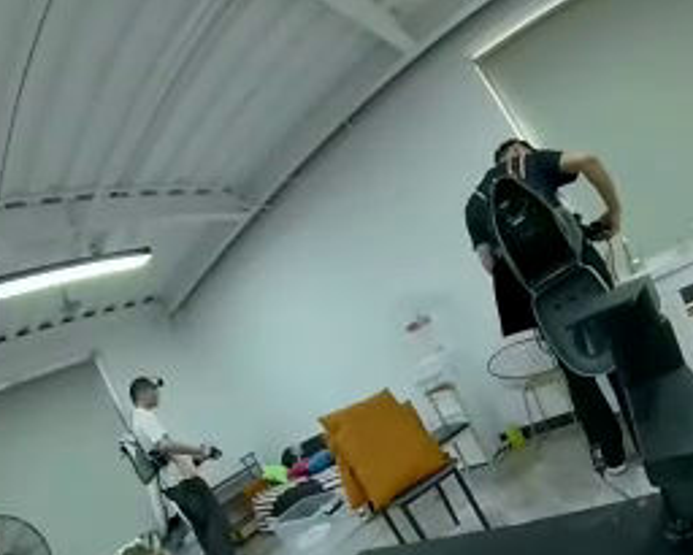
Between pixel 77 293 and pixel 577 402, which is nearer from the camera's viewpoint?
pixel 577 402

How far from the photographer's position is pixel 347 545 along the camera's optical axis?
231.1cm

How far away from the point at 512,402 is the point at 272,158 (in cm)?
270.1

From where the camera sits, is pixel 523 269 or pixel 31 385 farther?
pixel 31 385

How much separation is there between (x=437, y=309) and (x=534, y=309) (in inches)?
54.29

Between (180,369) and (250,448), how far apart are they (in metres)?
1.211

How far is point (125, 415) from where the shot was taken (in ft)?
12.819

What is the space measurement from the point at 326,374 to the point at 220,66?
245.4 centimetres

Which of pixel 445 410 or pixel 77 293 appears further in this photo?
pixel 77 293

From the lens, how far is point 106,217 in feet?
9.110

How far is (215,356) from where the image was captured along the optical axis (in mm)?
4441

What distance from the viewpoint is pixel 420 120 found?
117.85 inches

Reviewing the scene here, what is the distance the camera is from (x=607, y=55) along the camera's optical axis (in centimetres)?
229.0

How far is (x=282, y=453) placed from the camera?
12.974 feet

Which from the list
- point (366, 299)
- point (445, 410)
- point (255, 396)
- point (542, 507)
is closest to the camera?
point (542, 507)

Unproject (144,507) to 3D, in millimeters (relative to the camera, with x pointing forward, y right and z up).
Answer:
(3574, -2157, -2198)

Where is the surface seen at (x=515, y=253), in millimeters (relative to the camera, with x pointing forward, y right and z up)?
(1650, 692, 125)

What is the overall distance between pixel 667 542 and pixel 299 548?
10.462 ft

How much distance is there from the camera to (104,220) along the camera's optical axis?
275.7cm

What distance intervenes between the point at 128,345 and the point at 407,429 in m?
3.648

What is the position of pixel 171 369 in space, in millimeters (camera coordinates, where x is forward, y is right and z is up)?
(4459, -1993, -953)

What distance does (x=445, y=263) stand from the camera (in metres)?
2.910

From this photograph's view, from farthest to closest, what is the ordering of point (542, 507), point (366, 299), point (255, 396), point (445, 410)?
1. point (255, 396)
2. point (366, 299)
3. point (445, 410)
4. point (542, 507)
